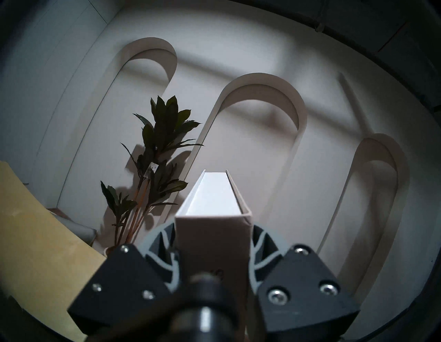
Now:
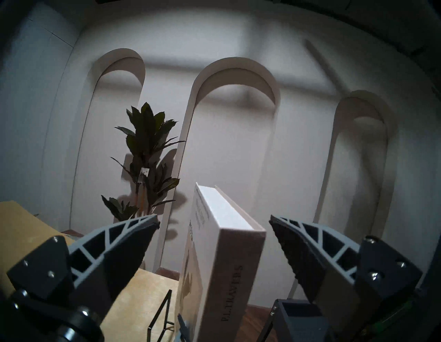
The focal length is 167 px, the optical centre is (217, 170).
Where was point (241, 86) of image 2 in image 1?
[267, 105]
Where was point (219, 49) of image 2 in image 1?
[255, 63]
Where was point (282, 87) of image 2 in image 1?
[309, 114]
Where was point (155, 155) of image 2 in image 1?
[167, 152]
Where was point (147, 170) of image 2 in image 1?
[156, 166]
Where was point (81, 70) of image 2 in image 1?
[110, 49]
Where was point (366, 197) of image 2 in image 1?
[367, 240]
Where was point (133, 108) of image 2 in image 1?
[159, 99]
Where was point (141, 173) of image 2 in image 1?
[149, 168]
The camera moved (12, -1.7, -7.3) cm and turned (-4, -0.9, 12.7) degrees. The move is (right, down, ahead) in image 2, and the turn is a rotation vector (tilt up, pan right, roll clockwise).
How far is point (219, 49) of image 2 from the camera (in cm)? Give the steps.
In image 1: (255, 63)
Lens distortion: too large to triangulate
Estimated depth ≈ 146.3 cm
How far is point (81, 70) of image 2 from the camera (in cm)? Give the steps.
In image 1: (110, 49)
Lens distortion: too large to triangulate
Estimated depth ≈ 160.0 cm
